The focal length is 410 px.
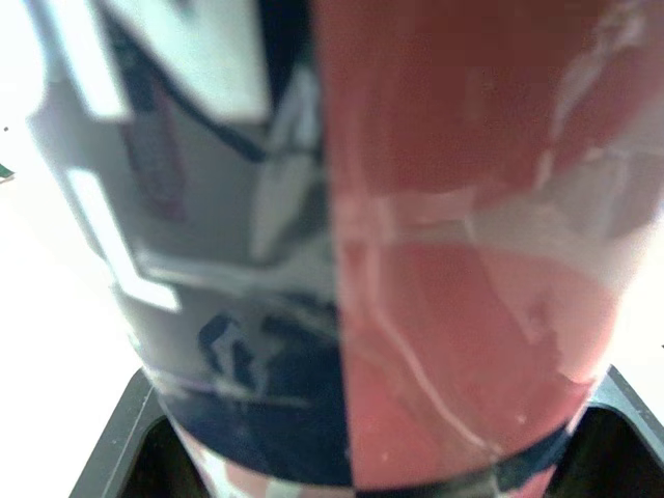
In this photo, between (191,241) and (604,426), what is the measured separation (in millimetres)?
67

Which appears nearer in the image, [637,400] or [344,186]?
[344,186]

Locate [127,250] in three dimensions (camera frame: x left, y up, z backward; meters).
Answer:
(0.024, 0.000, -0.048)

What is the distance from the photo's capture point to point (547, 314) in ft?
0.17

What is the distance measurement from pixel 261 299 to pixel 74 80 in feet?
0.10

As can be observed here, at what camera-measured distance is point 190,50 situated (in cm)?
3.5

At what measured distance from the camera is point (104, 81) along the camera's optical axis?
1.52 inches

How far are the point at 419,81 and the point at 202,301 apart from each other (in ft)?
0.11

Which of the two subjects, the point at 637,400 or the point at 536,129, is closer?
the point at 536,129

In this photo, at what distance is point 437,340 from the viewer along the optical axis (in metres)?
0.05

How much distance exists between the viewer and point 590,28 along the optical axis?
36mm

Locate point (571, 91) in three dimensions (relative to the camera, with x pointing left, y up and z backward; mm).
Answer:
(-23, 15, -39)

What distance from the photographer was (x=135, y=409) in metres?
0.06

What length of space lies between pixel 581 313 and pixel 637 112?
0.089 ft

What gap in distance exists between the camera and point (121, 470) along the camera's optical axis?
5.6 centimetres

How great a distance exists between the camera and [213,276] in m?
0.05

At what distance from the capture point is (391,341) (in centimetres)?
4.7

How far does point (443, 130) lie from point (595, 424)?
0.183 ft

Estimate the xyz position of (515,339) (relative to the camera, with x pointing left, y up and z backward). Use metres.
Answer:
(-0.023, -0.011, -0.050)

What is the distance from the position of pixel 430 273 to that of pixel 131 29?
0.04 meters

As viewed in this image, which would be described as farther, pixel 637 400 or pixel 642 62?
pixel 637 400
